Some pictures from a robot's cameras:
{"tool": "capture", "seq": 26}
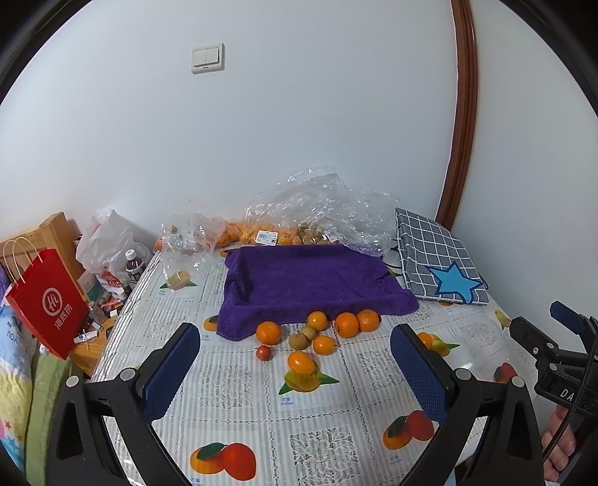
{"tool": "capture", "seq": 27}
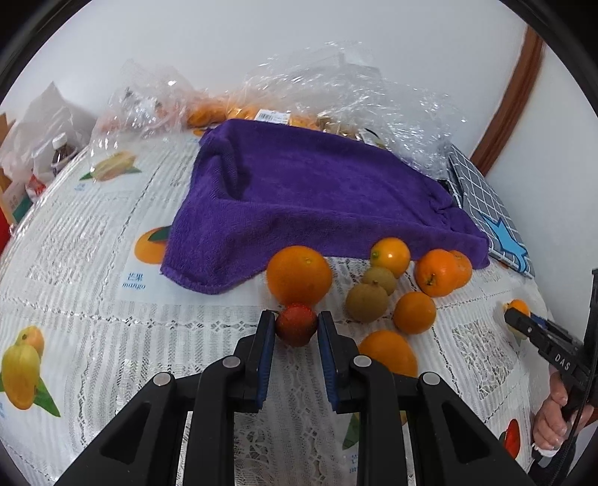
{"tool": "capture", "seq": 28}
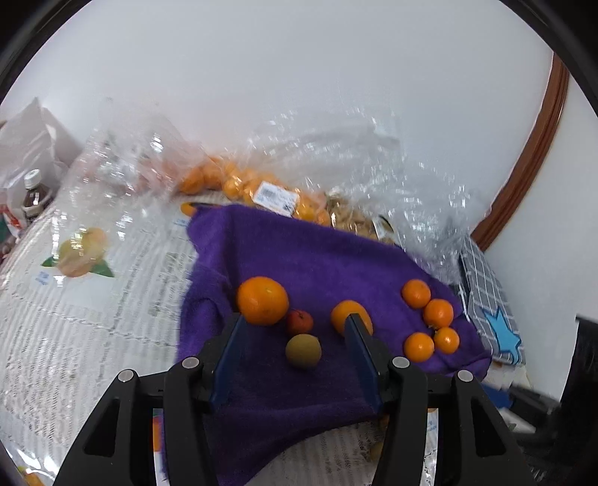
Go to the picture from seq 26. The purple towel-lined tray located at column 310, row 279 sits 50.5 centimetres from the camera.
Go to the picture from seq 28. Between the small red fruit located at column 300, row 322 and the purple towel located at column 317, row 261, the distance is 11.1 centimetres.
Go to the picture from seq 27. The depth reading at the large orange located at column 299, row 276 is 13.1 centimetres.
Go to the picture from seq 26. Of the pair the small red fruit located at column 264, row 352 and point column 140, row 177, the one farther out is point column 140, row 177.
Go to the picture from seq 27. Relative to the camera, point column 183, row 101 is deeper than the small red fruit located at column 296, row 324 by 14.5 centimetres.
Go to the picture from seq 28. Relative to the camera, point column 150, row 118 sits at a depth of 19.3 centimetres.
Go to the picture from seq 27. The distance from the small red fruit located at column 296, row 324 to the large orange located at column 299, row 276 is 3.0 centimetres.
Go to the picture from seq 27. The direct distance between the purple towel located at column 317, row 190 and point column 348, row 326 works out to 15.3 centimetres.
